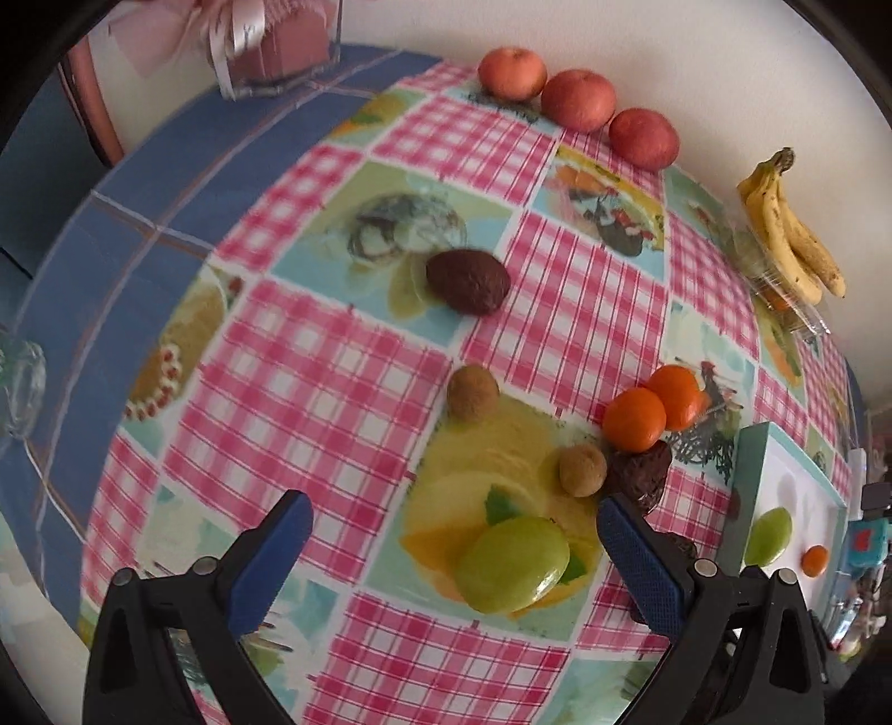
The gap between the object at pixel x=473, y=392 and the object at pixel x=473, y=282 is 2.9 cm.
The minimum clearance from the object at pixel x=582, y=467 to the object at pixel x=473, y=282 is 7.6 cm.
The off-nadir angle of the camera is 21 degrees.
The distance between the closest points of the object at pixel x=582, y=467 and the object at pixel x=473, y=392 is 4.1 cm.
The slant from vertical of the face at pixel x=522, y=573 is 81 degrees.
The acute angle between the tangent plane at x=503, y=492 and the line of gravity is 90 degrees.
